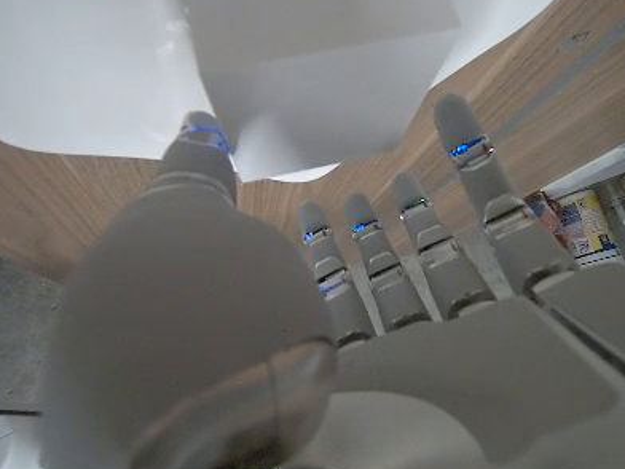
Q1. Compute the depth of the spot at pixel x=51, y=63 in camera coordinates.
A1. Looks like 141 millimeters.

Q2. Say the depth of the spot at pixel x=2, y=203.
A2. 253 millimeters from the camera.

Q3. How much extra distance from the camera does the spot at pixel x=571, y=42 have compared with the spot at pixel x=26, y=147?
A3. My estimate is 66 millimeters.

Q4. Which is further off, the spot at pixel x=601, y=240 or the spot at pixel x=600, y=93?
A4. The spot at pixel x=601, y=240.

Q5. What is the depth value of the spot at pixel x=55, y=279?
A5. The spot at pixel x=55, y=279 sits about 431 millimeters away.

